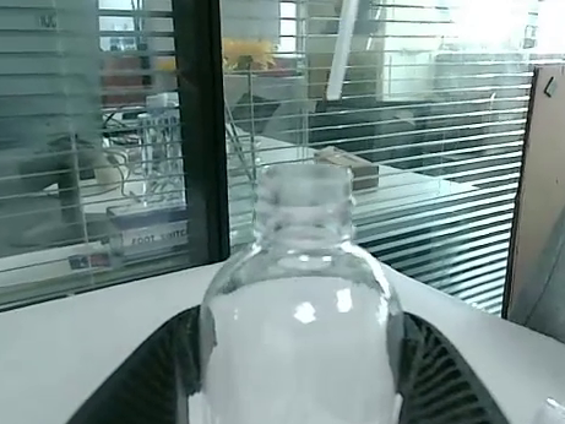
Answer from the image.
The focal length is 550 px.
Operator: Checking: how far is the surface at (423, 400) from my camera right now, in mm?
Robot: That's 98 millimetres.
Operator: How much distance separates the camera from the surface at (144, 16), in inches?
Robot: I'd estimate 30 inches.
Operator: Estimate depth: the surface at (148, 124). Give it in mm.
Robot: Looks like 802 millimetres.
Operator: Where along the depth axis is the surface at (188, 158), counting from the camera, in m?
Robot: Looks like 0.82 metres.
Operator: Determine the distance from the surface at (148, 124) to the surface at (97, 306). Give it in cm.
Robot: The distance is about 28 centimetres.
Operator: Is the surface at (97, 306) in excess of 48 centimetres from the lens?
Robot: Yes.
